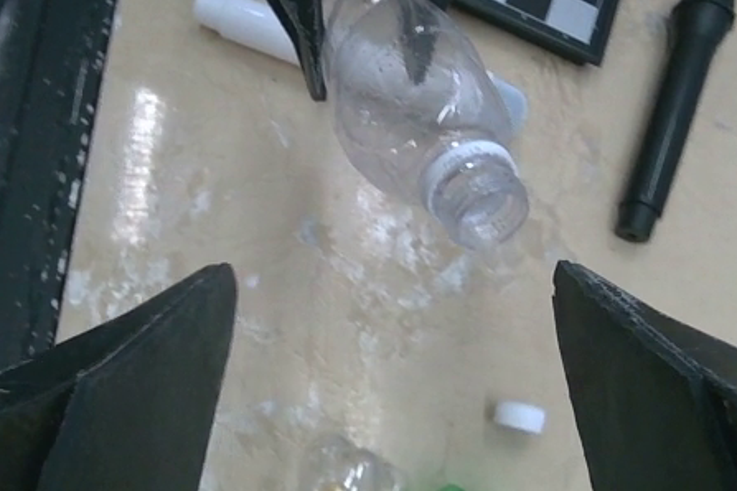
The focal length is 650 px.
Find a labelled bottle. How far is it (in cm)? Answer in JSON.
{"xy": [424, 126], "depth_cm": 20.4}
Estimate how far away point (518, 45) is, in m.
0.504
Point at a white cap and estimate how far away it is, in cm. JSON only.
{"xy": [511, 414], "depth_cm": 40.7}
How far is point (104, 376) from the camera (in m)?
0.085
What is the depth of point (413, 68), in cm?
21.1
